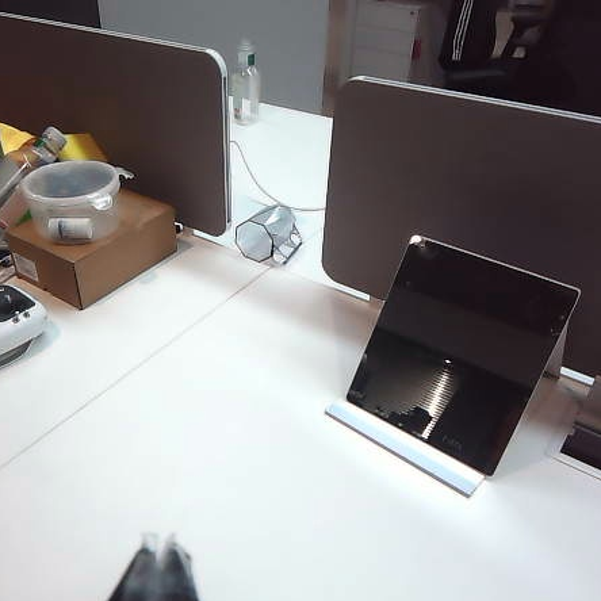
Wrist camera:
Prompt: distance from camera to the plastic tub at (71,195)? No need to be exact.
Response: 100 cm

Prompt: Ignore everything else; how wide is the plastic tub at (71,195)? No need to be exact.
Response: 13 cm

